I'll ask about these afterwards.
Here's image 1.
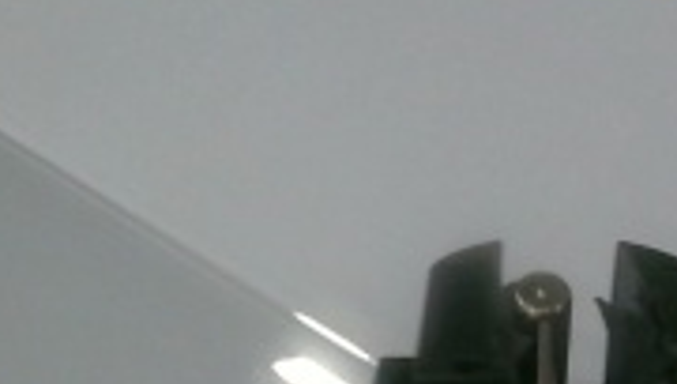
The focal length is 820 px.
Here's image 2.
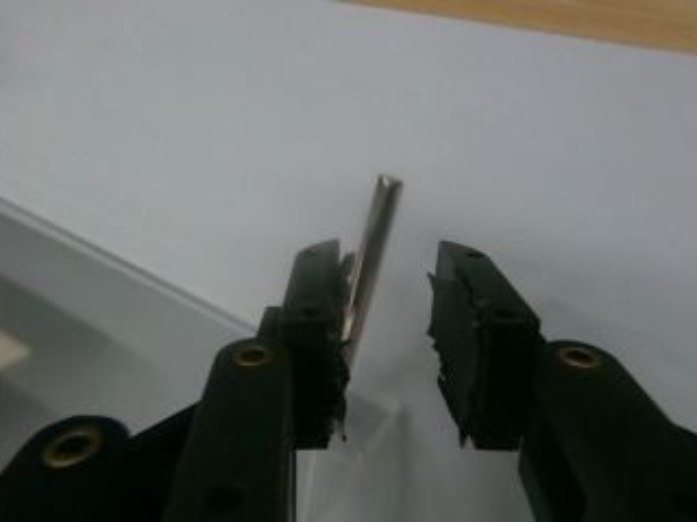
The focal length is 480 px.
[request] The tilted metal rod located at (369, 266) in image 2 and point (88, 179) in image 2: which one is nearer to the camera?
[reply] The tilted metal rod located at (369, 266) in image 2
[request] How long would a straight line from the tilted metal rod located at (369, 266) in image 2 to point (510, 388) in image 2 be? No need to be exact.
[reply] 95 mm
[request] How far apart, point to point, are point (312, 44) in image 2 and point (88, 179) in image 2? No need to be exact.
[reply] 126 mm
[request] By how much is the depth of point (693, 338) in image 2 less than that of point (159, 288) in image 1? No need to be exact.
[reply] 61 mm
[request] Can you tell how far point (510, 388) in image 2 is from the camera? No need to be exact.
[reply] 74 mm
